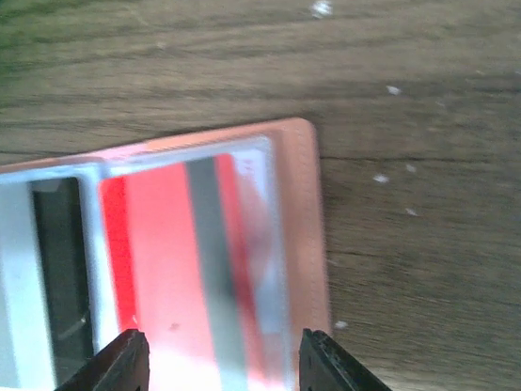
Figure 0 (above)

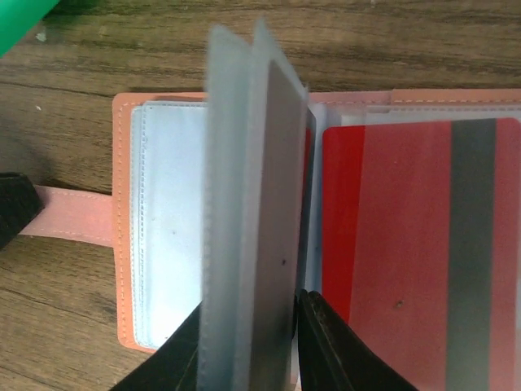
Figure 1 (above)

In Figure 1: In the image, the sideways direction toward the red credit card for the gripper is right.
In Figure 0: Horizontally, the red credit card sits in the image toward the left.
